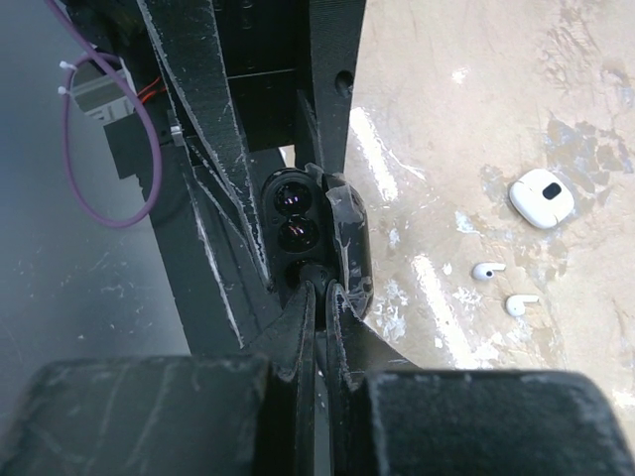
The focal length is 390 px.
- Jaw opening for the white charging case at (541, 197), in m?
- Approximately 0.052 m.
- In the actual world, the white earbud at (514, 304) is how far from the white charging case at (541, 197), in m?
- Close to 0.101 m.
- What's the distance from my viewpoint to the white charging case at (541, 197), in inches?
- Depth: 13.9 in.
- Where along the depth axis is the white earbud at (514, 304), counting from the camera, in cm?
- Close to 35.2 cm.
